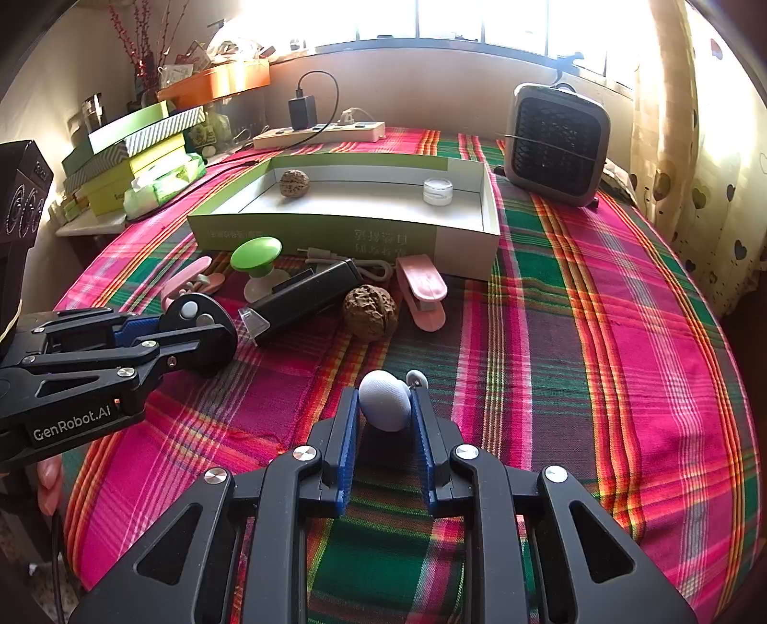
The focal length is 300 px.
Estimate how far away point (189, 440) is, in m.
0.115
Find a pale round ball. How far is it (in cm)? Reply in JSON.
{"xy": [384, 404], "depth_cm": 10.8}
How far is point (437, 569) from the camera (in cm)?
7.9
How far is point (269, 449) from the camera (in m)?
0.115
